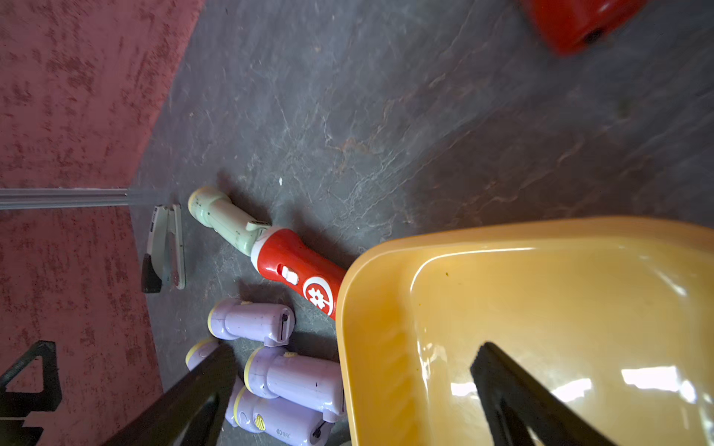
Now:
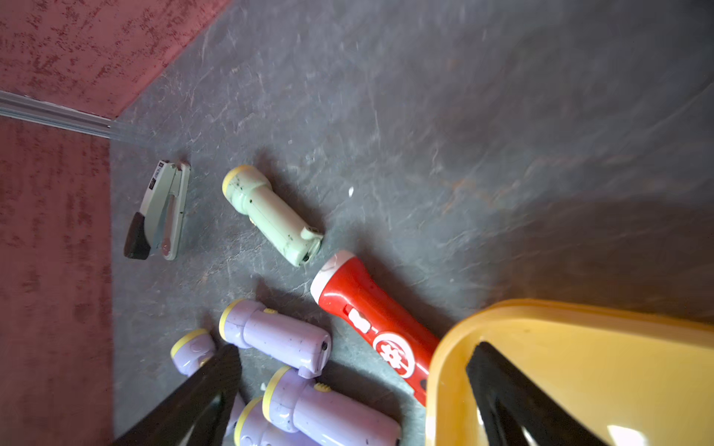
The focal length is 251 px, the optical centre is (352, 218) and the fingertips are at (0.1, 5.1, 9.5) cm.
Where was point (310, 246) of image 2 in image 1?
[256, 236]
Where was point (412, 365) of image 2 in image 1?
[330, 303]
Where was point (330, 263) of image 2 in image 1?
[259, 240]
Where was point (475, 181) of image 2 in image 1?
[354, 138]
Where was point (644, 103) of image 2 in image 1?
[442, 25]
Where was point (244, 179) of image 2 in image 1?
[202, 197]
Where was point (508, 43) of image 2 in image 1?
[349, 17]
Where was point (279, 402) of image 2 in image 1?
[254, 372]
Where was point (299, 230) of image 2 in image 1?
[245, 225]
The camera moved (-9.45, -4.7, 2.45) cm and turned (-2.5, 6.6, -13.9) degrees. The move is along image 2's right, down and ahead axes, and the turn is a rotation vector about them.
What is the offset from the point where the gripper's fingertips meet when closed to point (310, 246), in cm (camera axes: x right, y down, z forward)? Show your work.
In image 1: (256, 236)
Lens distortion: small
With the camera's turn undone = (256, 236) rotated by (2.5, -6.6, 13.9) degrees = (221, 197)
Shift in x = 221 − 310 = -89 px
Pixels from centre = 221 − 352 = -131 px
Depth = (focal length × move right − pixels from centre × move ahead) / shift = (251 × (-9.45) − (-131) × 2.45) / (-89) = (-2371.95 − (-320.95)) / (-89) = -2051 / (-89) = 23.0 cm
Right of the camera ≈ -3.9 cm
Down from the camera ≈ 2.4 cm
Offset = (right, down, depth) − fingertips = (-3.9, 2.4, 23.0) − (0.1, 5.1, 9.5) = (-4.0, -2.7, 13.5) cm
Between the fingers? no
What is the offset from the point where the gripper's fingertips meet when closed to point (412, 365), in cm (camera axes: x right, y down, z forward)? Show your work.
In image 1: (330, 303)
Lens distortion: small
With the camera's turn undone = (330, 303) rotated by (2.5, -6.6, 13.9) degrees = (282, 281)
Shift in x = 282 − 412 = -130 px
Pixels from centre = 282 − 352 = -70 px
Depth = (focal length × move right − pixels from centre × move ahead) / shift = (251 × (-9.45) − (-70) × 2.45) / (-130) = (-2371.95 − (-171.5)) / (-130) = -2200.45 / (-130) = 16.9 cm
Right of the camera ≈ 4.0 cm
Down from the camera ≈ 9.2 cm
Offset = (right, down, depth) − fingertips = (4.0, 9.2, 16.9) − (0.1, 5.1, 9.5) = (3.9, 4.1, 7.4) cm
Between the fingers? no
